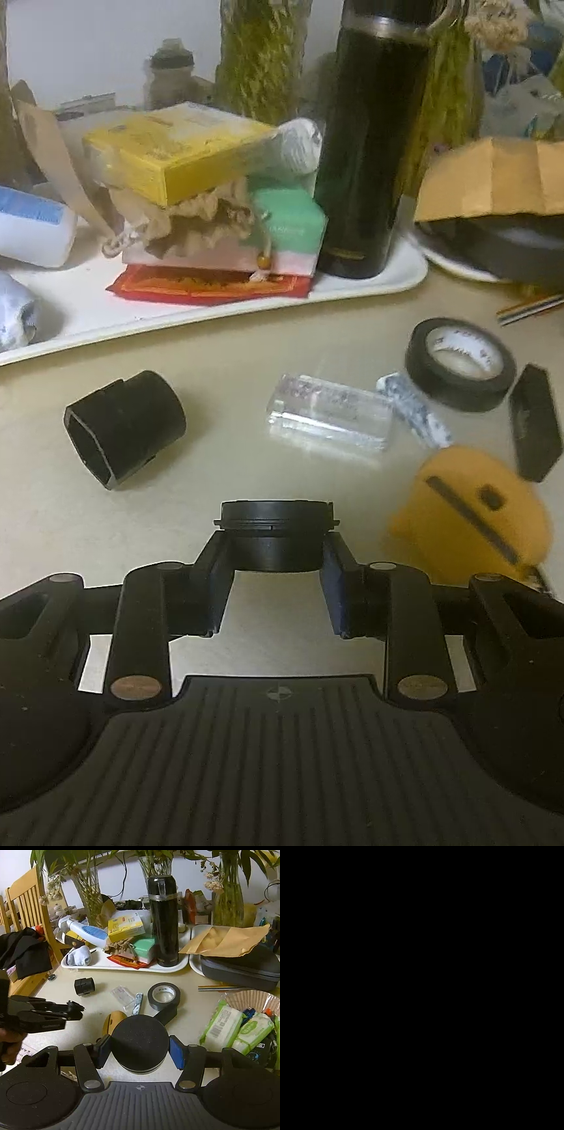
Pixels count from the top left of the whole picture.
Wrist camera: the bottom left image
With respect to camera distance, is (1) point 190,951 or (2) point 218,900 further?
(2) point 218,900

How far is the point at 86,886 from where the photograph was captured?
1.500 ft

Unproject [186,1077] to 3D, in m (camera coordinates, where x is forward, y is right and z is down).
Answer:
(0.060, 0.020, 0.037)

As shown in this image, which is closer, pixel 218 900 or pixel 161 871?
pixel 161 871

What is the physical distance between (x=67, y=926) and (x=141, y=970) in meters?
0.348

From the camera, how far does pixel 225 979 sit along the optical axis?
0.317m

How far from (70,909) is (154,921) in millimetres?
896

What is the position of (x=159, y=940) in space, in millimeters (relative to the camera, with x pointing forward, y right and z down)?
(388, 48, -123)

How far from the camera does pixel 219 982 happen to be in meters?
0.366

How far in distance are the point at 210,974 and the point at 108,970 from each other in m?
0.280

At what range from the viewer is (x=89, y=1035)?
0.326m

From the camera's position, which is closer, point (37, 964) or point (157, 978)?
point (157, 978)

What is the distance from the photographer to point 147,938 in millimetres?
433

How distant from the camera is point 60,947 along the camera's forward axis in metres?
0.847

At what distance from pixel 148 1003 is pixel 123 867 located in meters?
0.953

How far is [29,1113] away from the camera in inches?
1.20

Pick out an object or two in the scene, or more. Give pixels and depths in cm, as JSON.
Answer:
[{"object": "dark case", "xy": [241, 966], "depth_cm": 28.3}, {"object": "round black puck", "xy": [140, 1041], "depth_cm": 12.4}]

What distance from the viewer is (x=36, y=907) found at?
65.1 cm
